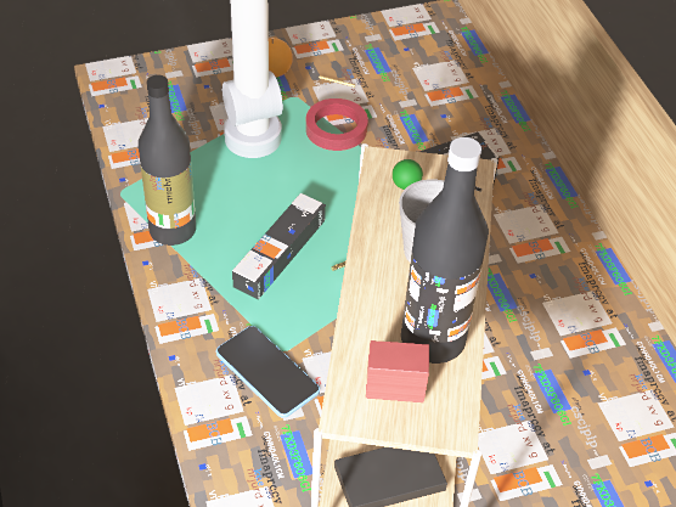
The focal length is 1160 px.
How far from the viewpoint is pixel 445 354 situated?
4.307 feet

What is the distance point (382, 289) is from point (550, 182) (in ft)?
2.094

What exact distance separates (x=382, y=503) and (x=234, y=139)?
709 mm

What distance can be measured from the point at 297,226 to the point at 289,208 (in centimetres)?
4.0

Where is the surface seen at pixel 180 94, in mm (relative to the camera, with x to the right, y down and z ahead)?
(-279, -283, 2048)

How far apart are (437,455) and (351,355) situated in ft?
1.014

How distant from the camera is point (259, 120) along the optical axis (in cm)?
191.1

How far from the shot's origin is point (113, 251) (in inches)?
105.75

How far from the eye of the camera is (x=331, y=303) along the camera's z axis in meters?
1.746

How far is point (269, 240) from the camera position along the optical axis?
1772 mm

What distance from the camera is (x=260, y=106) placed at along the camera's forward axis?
1.879m

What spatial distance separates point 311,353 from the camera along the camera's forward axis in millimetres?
1684

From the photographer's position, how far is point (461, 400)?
4.236 feet

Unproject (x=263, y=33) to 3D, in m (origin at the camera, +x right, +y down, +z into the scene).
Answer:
(-0.115, -0.339, 1.787)

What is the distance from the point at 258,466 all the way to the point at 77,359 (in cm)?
103.1

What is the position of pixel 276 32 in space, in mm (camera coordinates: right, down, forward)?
(-115, -414, 2172)

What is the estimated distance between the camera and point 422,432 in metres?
1.262

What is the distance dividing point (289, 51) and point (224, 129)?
8.30 inches
